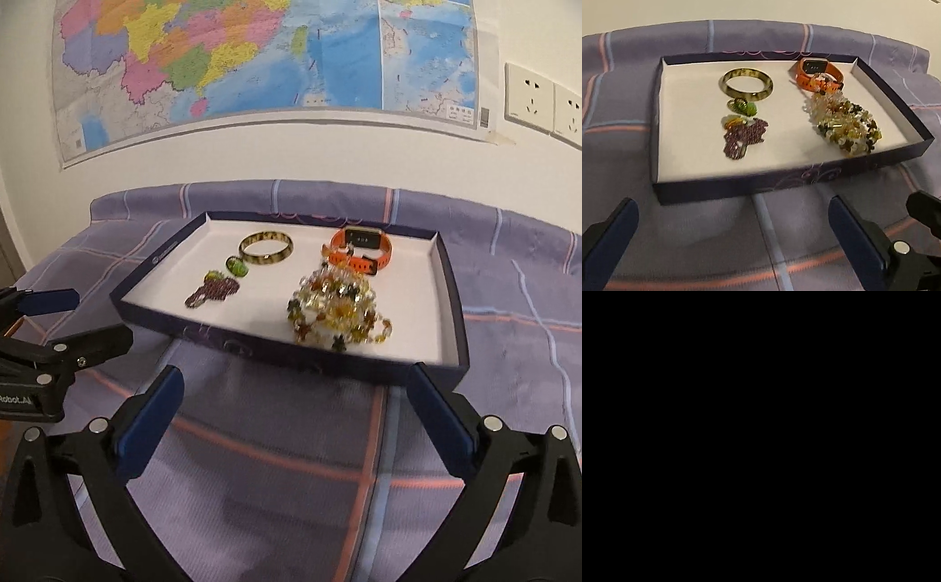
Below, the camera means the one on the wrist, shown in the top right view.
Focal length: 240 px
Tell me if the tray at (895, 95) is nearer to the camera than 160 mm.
No.
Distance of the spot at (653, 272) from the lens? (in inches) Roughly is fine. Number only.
5
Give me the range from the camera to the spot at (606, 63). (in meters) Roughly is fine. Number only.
0.29
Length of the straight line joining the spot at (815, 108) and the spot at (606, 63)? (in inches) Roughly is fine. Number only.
13
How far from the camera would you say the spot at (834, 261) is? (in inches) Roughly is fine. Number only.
6
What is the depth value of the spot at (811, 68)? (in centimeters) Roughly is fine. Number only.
32
